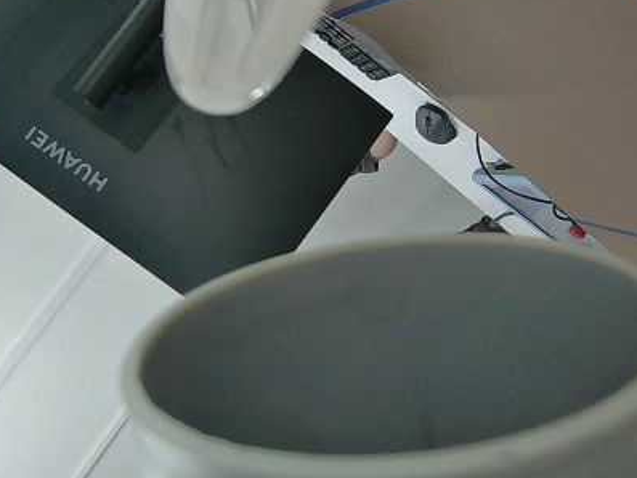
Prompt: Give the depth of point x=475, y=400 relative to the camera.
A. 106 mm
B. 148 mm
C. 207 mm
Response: B

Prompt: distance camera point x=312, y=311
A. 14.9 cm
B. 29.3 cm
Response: A

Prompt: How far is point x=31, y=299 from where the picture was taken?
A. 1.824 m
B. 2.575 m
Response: B

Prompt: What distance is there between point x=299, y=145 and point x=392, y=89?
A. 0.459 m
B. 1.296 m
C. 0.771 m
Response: A

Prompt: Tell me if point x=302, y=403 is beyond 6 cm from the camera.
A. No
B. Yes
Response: B

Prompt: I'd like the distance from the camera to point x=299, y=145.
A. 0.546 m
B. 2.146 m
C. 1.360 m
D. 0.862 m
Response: D

